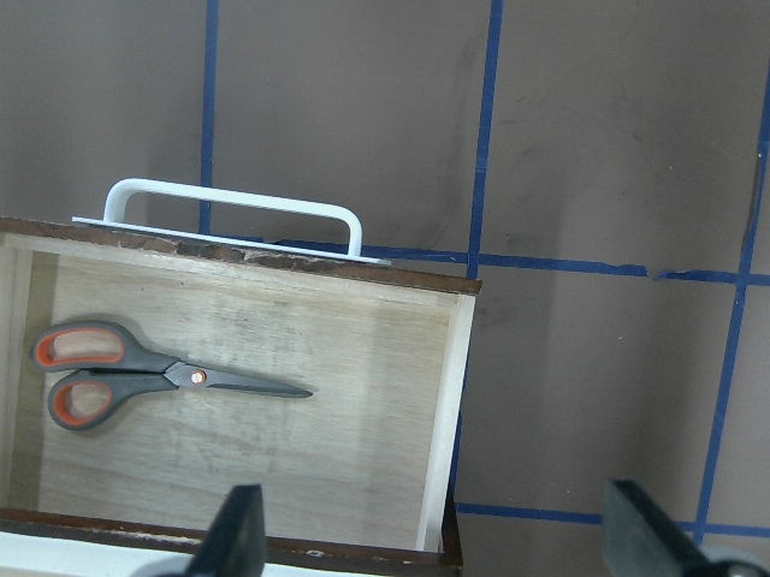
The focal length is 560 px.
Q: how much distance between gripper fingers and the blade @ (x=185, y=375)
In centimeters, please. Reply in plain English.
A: Around 27.1 centimeters, I'd say.
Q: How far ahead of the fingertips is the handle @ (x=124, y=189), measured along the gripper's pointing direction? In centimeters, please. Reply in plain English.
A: 20.4 centimeters along the approach axis.
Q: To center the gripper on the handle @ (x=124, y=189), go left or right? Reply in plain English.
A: Left for the handle @ (x=124, y=189).
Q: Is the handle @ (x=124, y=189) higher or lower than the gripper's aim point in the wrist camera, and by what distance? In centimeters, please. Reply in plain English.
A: About 10.3 centimeters up.
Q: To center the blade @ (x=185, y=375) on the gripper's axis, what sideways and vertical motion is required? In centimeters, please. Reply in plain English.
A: Shift 15.2 centimeters left and 2.2 centimeters down.
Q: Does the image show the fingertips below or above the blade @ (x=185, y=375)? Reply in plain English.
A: The fingertips appear below the blade @ (x=185, y=375) in the image.
